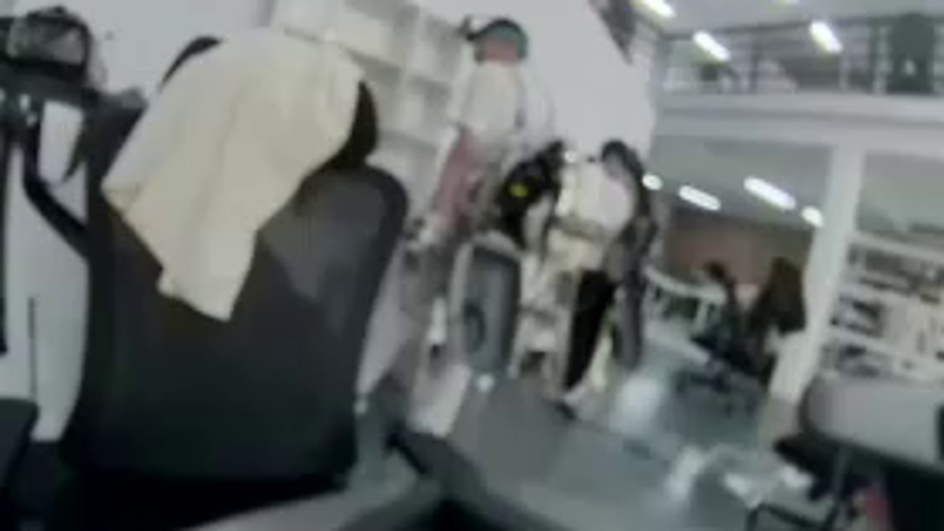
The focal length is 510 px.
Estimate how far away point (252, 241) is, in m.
0.744
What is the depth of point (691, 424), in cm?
281.6
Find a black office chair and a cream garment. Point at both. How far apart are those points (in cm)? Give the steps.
Black office chair: at (197, 350), depth ≈ 71.5 cm
Cream garment: at (241, 160), depth ≈ 71.7 cm
Gap in the image plane ≈ 29.3 cm
Depth gap = 71.7 - 71.5 = 0.2 cm
Distance = √(gap in the image plane² + depth gap²) = √(29.3² + 0.2²) = 29.3 cm
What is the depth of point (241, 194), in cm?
72.0
